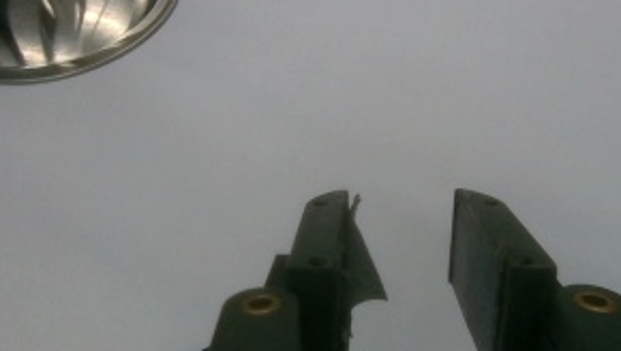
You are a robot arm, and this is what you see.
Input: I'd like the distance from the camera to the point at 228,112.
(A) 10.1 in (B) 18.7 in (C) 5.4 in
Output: A
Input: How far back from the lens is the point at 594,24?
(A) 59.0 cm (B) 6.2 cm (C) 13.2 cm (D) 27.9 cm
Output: D
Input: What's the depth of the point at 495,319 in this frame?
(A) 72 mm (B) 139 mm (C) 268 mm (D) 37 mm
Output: A
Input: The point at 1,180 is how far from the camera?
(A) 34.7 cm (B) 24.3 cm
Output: B
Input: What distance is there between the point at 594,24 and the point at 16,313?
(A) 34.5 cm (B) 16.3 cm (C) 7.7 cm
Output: A
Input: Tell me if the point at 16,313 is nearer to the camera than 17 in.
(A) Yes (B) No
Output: A
